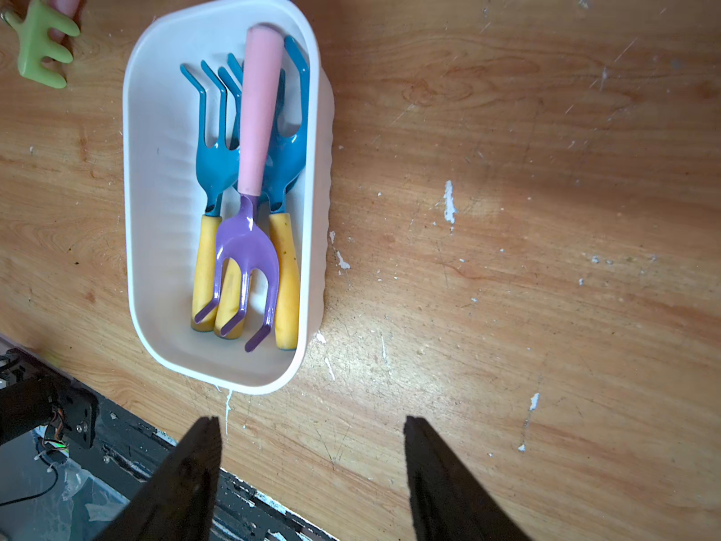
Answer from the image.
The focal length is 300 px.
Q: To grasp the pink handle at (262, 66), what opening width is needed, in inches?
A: 0.9in
